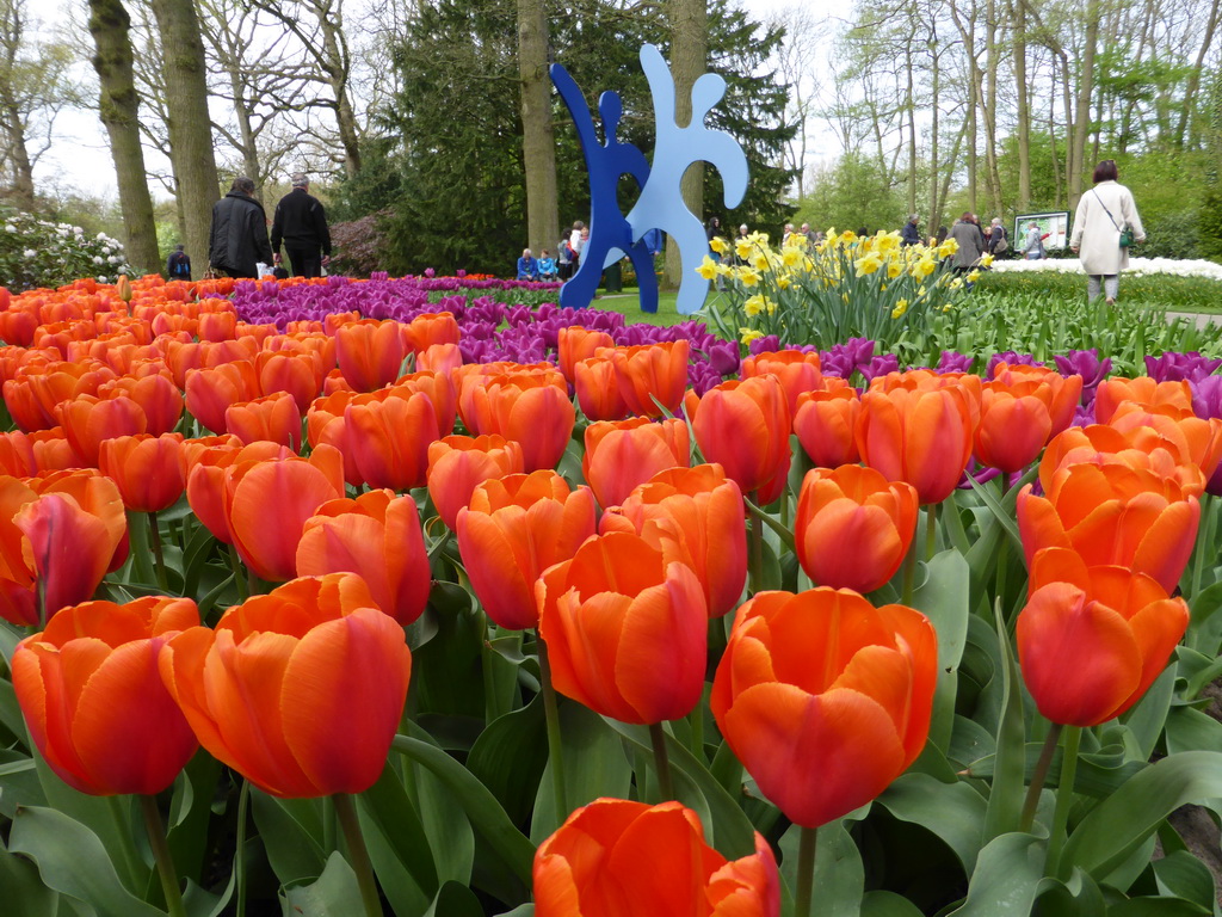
The direct distance between the green leaf located at (1006, 748) and the green stem located at (553, 728) works out to 6.2 in.
From the viewpoint of this photo, the green stem located at (553, 728) is 17.3 in away.
In terms of distance to the camera, between the spot at pixel (1018, 417) and the green leaf located at (1006, 748) the larger belongs to the spot at pixel (1018, 417).
A string stretched from the spot at pixel (323, 759) to the orange tulip located at (296, 685) would measure 1.0 in.
